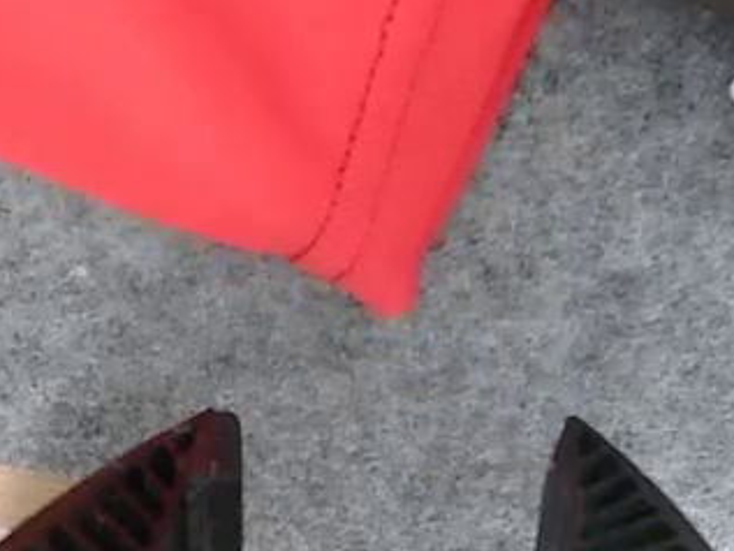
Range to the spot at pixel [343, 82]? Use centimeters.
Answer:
15.5
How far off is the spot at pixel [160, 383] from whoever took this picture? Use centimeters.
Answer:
18.3
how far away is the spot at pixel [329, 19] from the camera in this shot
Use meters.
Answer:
0.151
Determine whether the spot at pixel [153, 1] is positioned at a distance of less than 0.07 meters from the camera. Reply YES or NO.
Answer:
NO.
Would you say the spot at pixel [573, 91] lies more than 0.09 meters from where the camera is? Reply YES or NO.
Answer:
YES.
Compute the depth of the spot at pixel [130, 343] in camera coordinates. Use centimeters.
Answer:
18.0
